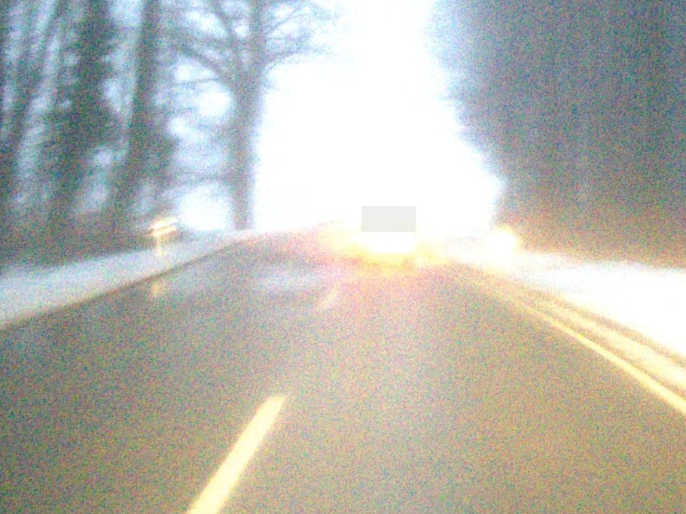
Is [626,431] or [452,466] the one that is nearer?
[452,466]

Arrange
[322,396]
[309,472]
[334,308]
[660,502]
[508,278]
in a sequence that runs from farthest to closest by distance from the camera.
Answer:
[508,278], [334,308], [322,396], [309,472], [660,502]

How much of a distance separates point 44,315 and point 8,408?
6343mm

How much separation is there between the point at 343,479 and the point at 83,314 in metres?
9.70

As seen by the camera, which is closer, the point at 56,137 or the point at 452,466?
the point at 452,466

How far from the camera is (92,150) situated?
3941 cm

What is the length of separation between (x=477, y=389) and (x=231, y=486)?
3.89 m

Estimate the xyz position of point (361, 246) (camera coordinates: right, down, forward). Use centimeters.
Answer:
(46, -25, 3005)

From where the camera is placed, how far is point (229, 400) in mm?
9461

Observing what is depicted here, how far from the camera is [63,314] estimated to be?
1598cm

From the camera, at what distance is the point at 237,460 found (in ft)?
23.8

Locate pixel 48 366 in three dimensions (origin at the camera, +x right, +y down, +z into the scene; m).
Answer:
(-2.57, 0.91, 11.20)

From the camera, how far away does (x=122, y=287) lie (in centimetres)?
1939

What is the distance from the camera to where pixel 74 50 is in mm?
39187

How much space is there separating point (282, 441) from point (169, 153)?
139 ft

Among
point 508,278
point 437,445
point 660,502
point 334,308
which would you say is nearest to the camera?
point 660,502

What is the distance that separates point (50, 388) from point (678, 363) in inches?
240

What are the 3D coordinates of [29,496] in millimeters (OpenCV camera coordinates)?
(-1592, 1167, 6585)

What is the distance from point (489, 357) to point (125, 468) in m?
5.68

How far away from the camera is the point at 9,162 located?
32.5 m

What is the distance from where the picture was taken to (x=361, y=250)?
3003 cm

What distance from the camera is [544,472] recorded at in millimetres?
7099

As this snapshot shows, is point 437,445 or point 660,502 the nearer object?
point 660,502
